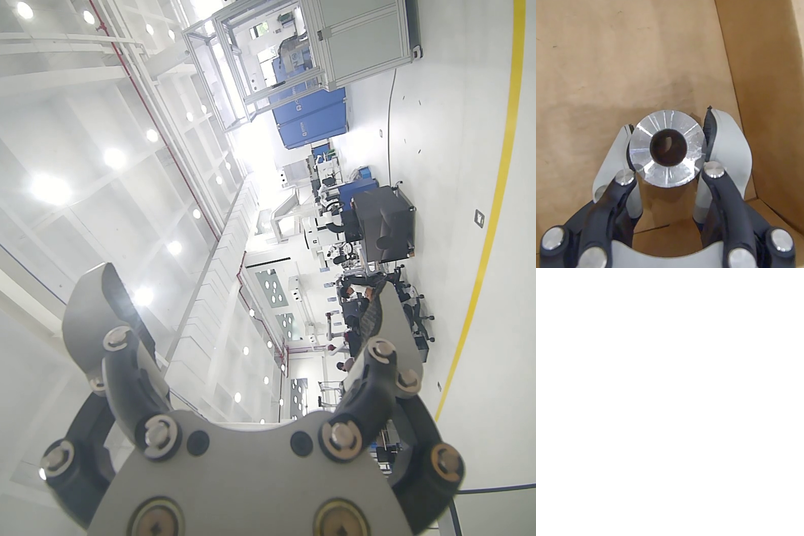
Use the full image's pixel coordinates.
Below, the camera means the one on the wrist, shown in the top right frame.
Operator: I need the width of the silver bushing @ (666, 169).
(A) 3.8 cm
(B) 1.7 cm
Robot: (A)
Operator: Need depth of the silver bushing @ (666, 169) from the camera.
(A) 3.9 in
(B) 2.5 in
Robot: (A)
